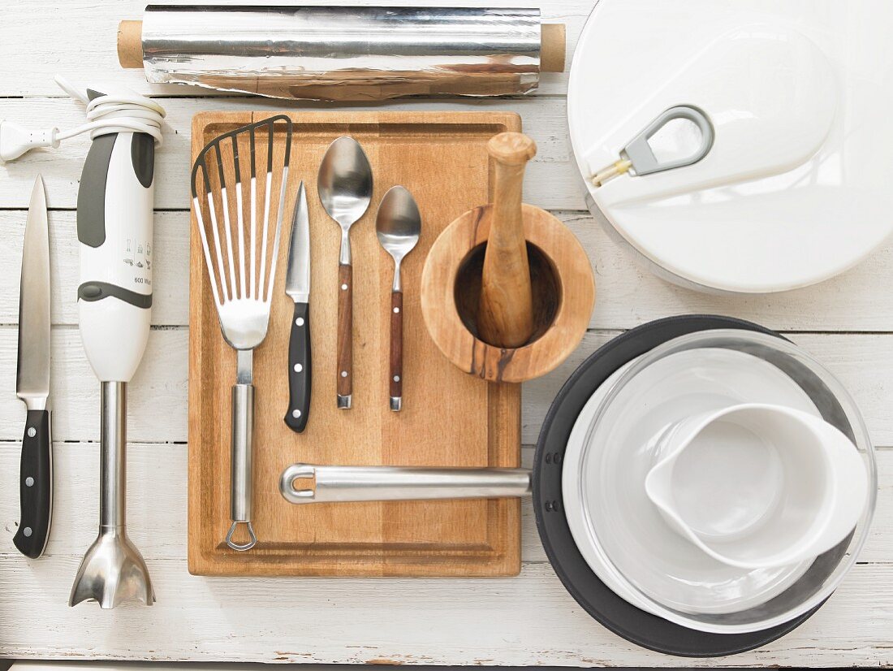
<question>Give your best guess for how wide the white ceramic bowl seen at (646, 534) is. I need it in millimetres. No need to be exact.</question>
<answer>212 millimeters</answer>
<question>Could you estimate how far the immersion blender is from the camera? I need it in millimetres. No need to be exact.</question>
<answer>710 millimeters</answer>
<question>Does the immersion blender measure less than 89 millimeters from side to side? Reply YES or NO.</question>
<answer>YES</answer>
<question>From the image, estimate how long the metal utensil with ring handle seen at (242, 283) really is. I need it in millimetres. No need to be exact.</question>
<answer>332 millimeters</answer>
